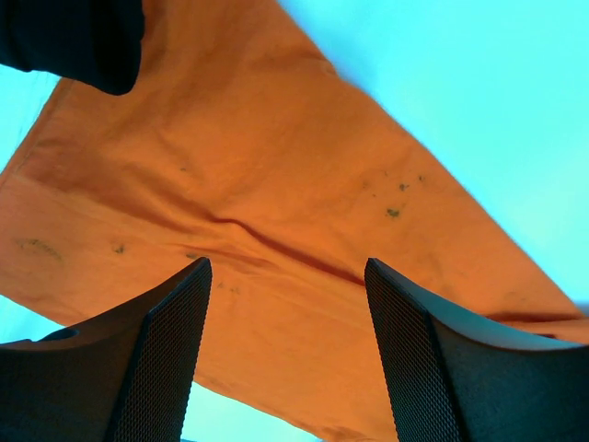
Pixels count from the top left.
If the robot picked up the black t-shirt at [83, 40], it would carry it to the orange t-shirt at [240, 157] by moving it to the right in the frame.
Camera depth of the orange t-shirt at [240, 157] relative to the black t-shirt at [83, 40]: farther.
Sliding the black t-shirt at [83, 40] over to the orange t-shirt at [240, 157] would move it in the image in this vertical direction: down.
